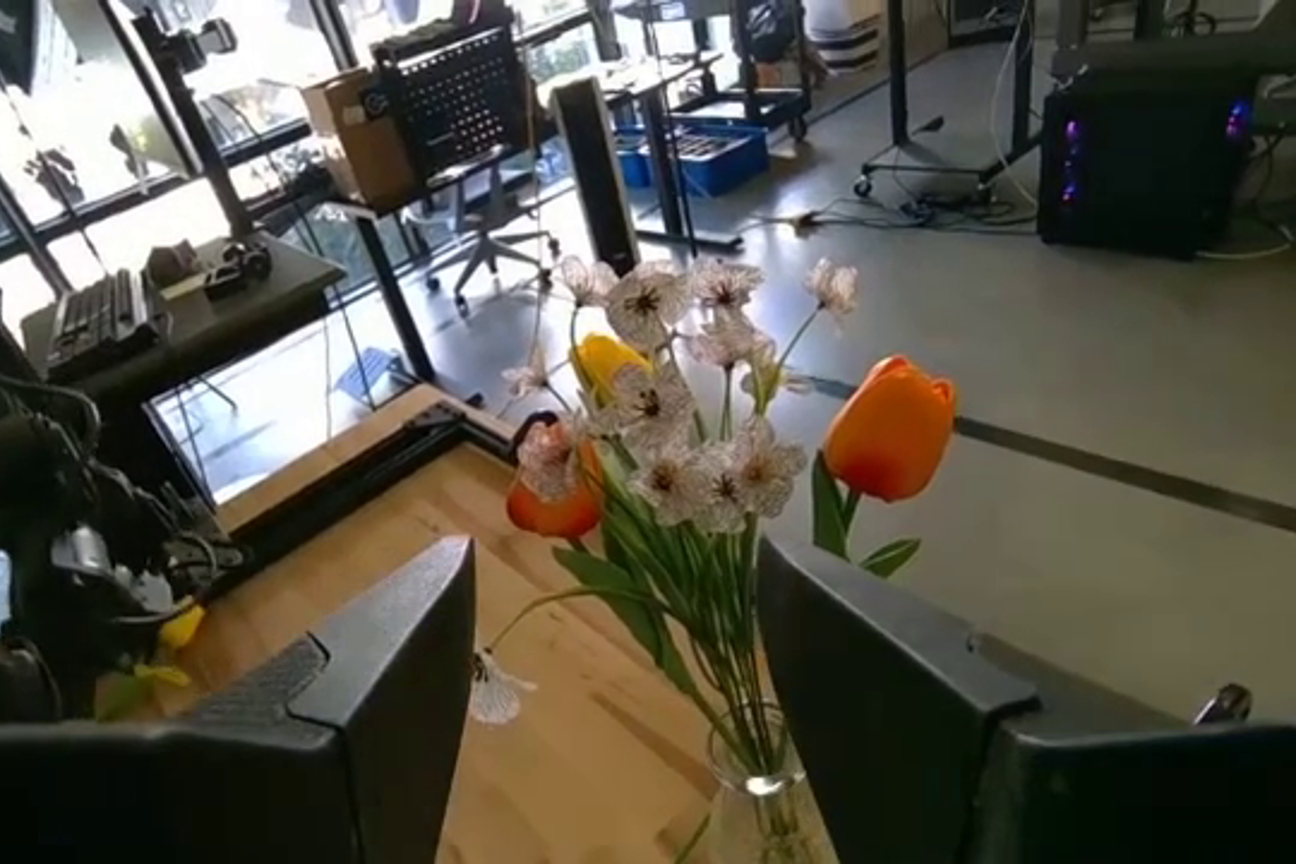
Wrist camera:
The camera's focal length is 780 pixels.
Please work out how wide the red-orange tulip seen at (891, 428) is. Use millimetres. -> Around 32mm
